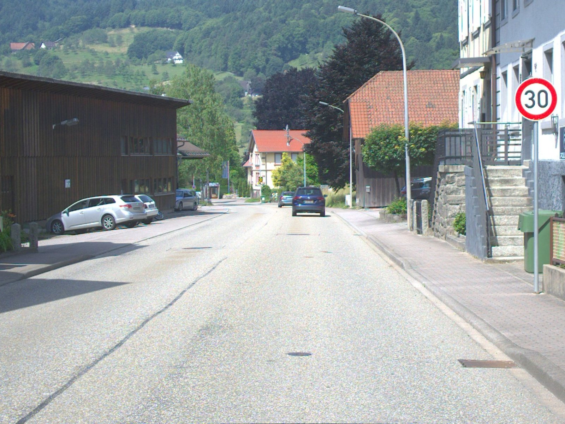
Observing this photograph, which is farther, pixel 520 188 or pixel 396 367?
pixel 520 188

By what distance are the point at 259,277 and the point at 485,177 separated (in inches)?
263

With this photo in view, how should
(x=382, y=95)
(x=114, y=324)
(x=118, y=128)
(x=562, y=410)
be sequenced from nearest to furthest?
(x=562, y=410), (x=114, y=324), (x=118, y=128), (x=382, y=95)

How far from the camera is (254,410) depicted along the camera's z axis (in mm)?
8325

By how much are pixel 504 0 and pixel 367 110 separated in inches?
1874

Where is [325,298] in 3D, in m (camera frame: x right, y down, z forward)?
(0.59, 1.20, 16.89)

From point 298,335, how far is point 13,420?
5121 millimetres

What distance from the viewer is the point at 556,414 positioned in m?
8.42

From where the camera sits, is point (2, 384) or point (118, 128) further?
point (118, 128)

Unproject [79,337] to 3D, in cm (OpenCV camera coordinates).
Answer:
(-207, 128, 1239)

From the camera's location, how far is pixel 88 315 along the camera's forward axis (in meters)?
14.7

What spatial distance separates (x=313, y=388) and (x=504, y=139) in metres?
22.7

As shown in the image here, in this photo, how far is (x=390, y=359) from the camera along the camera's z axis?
10964 millimetres

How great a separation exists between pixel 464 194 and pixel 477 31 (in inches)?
271

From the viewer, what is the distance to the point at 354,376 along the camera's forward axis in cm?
994

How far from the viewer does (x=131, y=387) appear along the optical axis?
9.29 m

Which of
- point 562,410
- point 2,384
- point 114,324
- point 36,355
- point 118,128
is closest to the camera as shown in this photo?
point 562,410

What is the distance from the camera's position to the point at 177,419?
26.3 feet

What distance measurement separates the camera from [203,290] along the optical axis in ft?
57.9

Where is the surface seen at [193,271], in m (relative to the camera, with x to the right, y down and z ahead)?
(-1.60, 1.07, 21.87)

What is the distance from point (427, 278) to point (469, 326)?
23.3ft

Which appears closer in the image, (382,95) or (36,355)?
(36,355)

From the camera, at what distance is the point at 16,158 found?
52.9m
